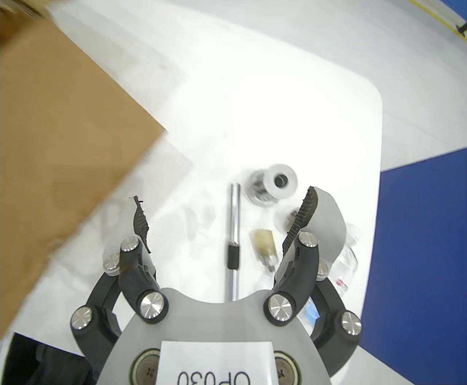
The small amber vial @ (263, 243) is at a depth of 24.9 centimetres.
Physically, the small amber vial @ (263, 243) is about 6.5 centimetres in length.
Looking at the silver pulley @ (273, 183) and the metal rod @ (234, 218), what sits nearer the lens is the silver pulley.
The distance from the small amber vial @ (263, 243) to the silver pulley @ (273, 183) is 8.9 centimetres.
